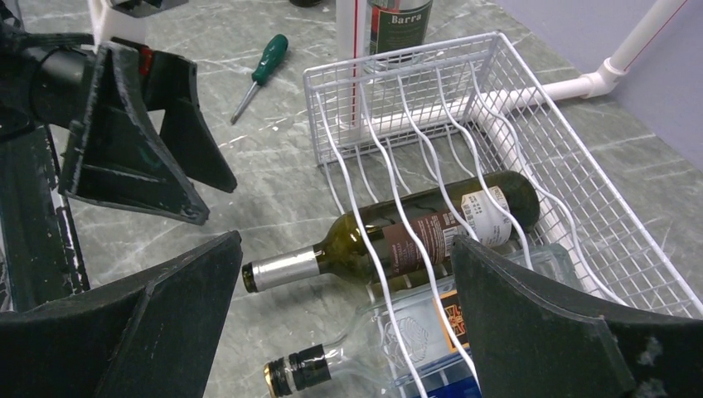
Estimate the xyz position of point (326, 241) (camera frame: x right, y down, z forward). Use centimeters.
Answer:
(-3.0, 4.2, 34.2)

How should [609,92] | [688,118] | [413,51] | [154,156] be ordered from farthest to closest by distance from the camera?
[609,92] → [688,118] → [413,51] → [154,156]

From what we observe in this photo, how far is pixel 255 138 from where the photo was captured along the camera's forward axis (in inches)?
18.39

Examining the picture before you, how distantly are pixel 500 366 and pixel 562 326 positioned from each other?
0.04 m

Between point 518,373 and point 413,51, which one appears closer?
point 518,373

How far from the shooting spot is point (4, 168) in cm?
43.1

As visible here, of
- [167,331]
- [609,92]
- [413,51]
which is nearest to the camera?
[167,331]

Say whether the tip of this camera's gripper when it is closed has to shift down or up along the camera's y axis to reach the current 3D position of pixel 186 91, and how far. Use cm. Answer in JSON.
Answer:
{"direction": "up", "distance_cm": 11.1}

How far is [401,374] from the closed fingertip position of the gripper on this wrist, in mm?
190

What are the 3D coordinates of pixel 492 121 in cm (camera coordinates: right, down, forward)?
(17.1, -9.6, 45.5)

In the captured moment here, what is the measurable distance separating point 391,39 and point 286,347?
0.38 metres

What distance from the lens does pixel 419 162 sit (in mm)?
457

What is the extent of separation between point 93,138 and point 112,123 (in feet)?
0.05

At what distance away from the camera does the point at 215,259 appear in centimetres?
12.3

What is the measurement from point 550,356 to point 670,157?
55.9 cm

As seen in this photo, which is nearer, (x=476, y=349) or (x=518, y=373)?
(x=518, y=373)

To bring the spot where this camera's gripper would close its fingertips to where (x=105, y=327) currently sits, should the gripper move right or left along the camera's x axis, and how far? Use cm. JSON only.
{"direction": "left", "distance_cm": 4.5}

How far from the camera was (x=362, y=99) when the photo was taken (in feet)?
1.14

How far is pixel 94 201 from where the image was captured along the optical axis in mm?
231

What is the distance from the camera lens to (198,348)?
0.11 m

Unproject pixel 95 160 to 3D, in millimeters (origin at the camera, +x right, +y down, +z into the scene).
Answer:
(-166, -23, 225)

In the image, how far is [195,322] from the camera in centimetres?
10.9

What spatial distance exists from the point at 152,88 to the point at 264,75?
0.24 m

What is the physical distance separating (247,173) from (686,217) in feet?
1.76

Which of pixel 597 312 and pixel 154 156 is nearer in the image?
pixel 597 312

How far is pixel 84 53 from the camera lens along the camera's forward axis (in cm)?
25.3

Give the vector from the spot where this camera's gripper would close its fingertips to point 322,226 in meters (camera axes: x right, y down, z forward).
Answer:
(-0.034, 0.015, 0.263)
